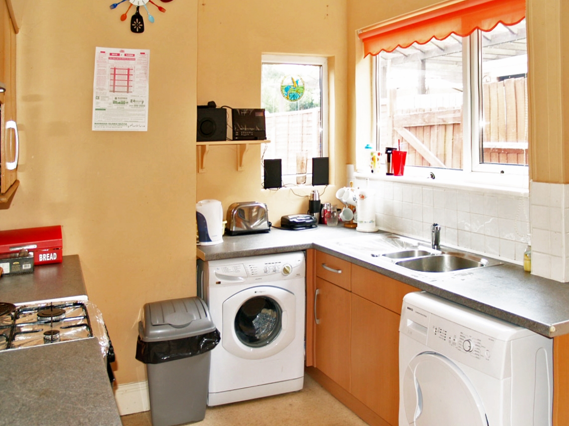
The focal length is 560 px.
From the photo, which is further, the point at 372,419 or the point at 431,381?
the point at 372,419

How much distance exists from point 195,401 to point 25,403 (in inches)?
74.1

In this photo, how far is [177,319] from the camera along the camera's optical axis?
2881mm

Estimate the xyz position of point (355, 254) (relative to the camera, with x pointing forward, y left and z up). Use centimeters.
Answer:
(298, -38, -22)

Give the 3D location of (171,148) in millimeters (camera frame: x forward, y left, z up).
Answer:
(3114, 625, 360)

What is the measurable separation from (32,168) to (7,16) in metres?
0.84

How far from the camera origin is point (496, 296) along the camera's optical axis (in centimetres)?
217

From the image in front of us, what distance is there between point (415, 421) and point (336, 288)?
0.97 metres

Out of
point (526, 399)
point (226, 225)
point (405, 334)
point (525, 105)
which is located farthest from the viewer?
point (226, 225)

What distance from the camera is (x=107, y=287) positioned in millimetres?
3063

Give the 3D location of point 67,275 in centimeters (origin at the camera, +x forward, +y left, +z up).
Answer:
(242, 94, -27)

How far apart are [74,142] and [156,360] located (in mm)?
1206

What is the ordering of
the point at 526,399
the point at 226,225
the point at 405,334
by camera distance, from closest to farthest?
1. the point at 526,399
2. the point at 405,334
3. the point at 226,225

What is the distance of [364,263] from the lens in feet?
9.30

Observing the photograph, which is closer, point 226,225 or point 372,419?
point 372,419

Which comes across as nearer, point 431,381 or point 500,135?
point 431,381

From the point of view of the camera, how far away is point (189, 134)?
314 cm

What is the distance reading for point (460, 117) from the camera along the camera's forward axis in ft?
10.7

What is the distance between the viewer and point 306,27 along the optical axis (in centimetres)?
383

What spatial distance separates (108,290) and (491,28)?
244 cm

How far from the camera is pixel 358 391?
2979mm

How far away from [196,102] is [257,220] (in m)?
0.87

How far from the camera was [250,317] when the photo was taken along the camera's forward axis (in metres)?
3.30
